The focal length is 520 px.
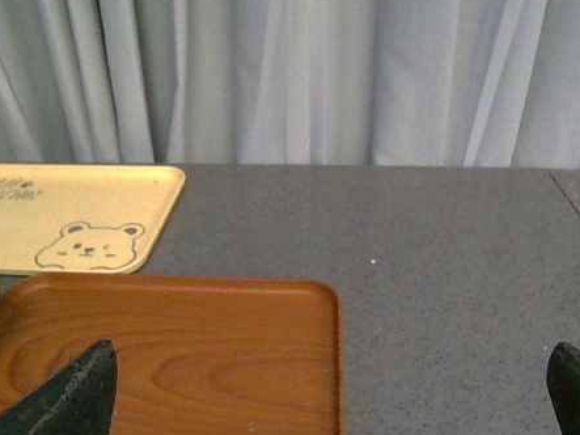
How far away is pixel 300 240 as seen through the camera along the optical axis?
1.853 ft

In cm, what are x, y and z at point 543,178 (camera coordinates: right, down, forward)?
(33.2, -5.0, 68.0)

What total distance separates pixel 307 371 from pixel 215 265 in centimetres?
16.8

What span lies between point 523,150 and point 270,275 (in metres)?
0.395

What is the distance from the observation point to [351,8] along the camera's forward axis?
62.7cm

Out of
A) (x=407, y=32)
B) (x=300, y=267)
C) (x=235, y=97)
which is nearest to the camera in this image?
(x=300, y=267)

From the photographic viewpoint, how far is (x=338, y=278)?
1.661ft

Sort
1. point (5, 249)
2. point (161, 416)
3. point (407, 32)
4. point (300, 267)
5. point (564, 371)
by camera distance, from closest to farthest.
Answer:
point (564, 371) → point (161, 416) → point (300, 267) → point (5, 249) → point (407, 32)

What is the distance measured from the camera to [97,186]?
2.218 feet

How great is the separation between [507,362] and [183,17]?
19.90 inches

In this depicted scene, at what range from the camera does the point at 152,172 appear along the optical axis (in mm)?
697

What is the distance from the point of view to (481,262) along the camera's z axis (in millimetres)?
526

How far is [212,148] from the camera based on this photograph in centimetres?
73.2

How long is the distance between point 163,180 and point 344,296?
325mm

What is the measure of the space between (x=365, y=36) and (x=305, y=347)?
0.398m

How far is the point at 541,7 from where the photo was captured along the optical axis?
56.7 cm

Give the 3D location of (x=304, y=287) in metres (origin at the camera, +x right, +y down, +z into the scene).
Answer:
(0.013, 0.066, 0.485)

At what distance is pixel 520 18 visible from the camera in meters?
0.577

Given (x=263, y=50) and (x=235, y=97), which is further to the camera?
(x=235, y=97)

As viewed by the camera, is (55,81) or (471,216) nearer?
(471,216)

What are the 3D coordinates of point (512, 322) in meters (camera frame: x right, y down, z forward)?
(0.195, 0.093, 0.451)

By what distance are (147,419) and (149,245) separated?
0.716 ft

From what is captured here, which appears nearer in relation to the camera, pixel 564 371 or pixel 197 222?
pixel 564 371
